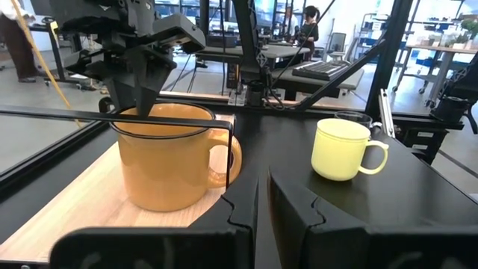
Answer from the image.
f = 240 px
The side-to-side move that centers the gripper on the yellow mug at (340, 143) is 0.148m to the right.
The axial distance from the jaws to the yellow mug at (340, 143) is 0.262m.
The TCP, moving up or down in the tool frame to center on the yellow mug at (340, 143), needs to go 0.085m down.
